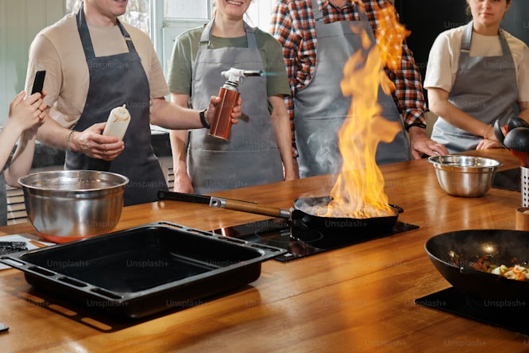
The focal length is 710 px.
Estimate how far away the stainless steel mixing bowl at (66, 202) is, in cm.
167.9
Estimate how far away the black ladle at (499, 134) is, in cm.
239.8
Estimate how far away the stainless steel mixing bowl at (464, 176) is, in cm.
235.2
